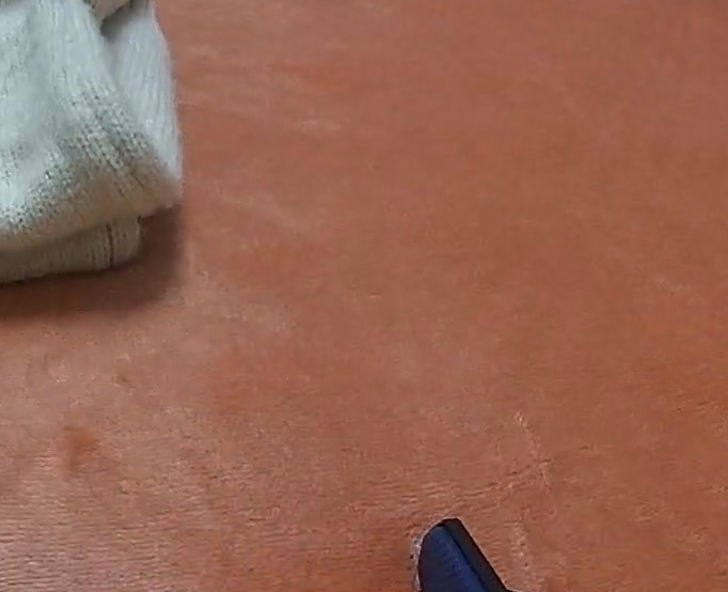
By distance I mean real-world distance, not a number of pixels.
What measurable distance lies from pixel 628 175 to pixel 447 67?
0.372 ft

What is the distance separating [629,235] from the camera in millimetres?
222

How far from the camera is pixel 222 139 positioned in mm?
238

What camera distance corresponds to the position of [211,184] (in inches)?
8.34

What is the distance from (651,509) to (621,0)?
0.603 meters

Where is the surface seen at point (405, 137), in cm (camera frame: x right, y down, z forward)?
(1.8, -6.2, 25.6)

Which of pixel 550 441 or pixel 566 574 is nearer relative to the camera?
pixel 566 574

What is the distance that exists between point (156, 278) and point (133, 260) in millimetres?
11

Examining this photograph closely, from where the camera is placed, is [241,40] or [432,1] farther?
[432,1]

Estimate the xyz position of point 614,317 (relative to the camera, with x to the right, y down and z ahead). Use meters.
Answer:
(0.074, 0.005, 0.186)

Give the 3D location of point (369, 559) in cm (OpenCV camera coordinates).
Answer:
(0.3, 4.8, 11.7)

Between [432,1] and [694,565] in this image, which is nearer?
[694,565]

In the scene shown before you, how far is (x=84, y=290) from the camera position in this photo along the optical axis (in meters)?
0.164

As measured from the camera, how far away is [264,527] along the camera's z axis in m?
0.119

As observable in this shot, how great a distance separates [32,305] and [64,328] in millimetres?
14

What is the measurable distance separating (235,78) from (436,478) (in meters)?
0.213

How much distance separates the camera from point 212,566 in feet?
0.362

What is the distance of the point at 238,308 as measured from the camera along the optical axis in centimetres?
16.7

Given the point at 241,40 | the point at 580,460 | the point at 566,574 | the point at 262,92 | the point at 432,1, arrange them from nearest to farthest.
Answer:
the point at 566,574, the point at 580,460, the point at 262,92, the point at 241,40, the point at 432,1

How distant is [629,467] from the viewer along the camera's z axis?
14.5 centimetres

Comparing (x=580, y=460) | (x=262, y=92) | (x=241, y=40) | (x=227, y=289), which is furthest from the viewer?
(x=241, y=40)

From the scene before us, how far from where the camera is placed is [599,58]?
38.9cm

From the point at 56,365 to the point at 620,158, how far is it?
9.35 inches
